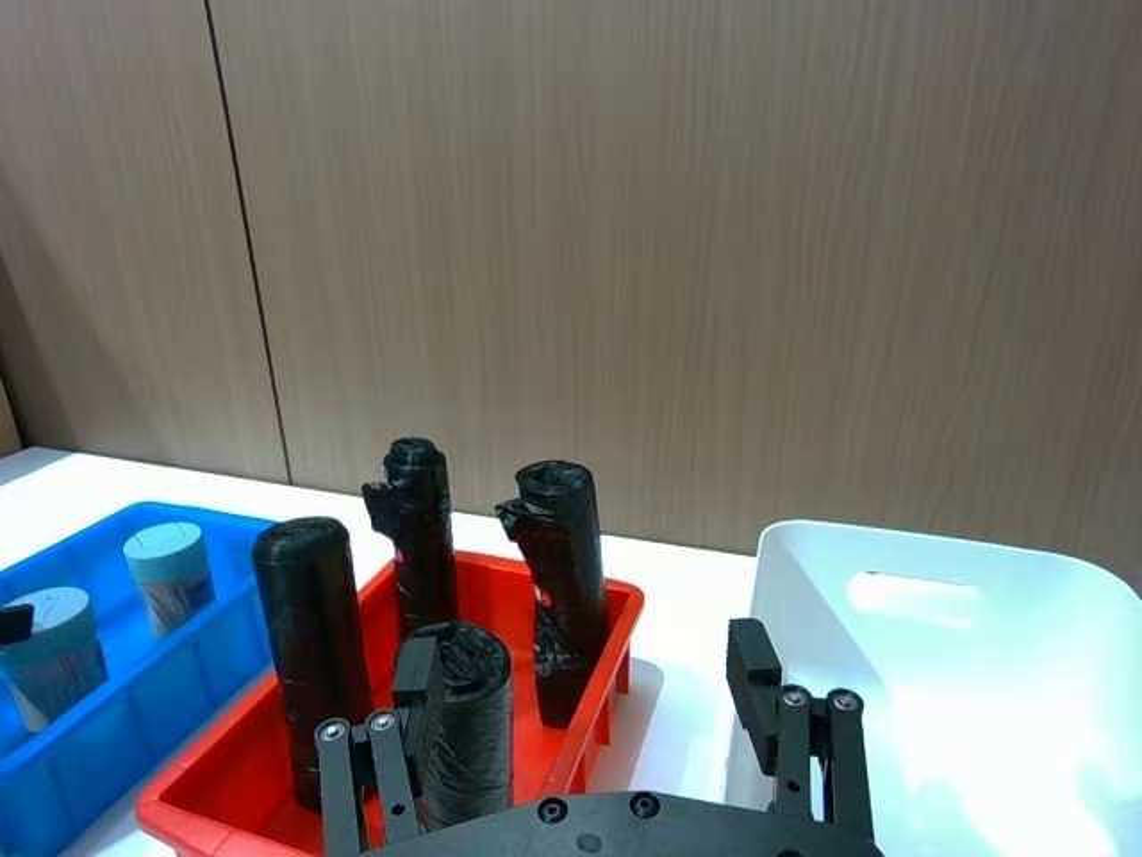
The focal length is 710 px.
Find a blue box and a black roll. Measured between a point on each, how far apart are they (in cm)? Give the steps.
Blue box: pixel (65, 772), depth ≈ 34.9 cm
Black roll: pixel (304, 557), depth ≈ 32.6 cm
Gap in the image plane ≈ 17.1 cm
Depth gap = 34.9 - 32.6 = 2.3 cm
Straight-line distance = √(gap in the image plane² + depth gap²) = √(17.1² + 2.3²) = 17.3 cm
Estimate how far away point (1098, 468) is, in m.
0.520
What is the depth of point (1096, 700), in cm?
38.9
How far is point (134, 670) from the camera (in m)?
0.382
